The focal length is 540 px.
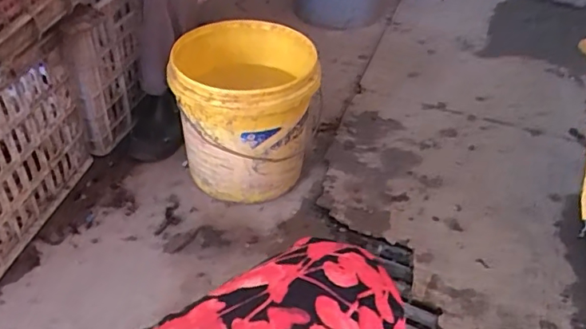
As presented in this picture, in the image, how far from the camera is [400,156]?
1142 millimetres

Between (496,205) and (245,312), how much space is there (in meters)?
0.828

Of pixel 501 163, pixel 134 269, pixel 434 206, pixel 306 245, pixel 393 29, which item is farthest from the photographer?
pixel 393 29

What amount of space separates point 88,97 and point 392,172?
63.6 cm

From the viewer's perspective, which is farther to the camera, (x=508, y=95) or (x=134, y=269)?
(x=508, y=95)

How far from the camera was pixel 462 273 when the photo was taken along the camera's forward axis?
90.6 cm

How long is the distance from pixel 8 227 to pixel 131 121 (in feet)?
1.290

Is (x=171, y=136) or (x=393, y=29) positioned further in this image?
(x=393, y=29)

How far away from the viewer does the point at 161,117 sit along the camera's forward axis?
1.179 m

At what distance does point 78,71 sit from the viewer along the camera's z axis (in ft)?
3.459

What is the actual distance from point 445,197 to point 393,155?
15.7cm

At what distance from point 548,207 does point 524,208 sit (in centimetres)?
4.9

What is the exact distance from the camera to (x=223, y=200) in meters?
1.067

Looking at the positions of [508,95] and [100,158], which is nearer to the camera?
[100,158]

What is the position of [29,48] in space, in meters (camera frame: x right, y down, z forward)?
(-0.420, -0.185, 0.855)

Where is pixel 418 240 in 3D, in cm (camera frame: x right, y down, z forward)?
(22.5, 13.7, 96.0)

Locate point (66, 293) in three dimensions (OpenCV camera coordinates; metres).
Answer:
(-0.372, 0.212, 0.879)

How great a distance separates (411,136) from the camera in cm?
120.6

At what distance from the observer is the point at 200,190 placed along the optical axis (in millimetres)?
1085

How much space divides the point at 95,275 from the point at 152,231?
0.133 metres

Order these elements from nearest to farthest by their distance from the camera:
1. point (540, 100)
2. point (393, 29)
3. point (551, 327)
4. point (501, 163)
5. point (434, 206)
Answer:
point (551, 327) → point (434, 206) → point (501, 163) → point (540, 100) → point (393, 29)

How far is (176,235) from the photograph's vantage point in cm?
98.4

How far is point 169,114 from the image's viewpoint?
3.837ft
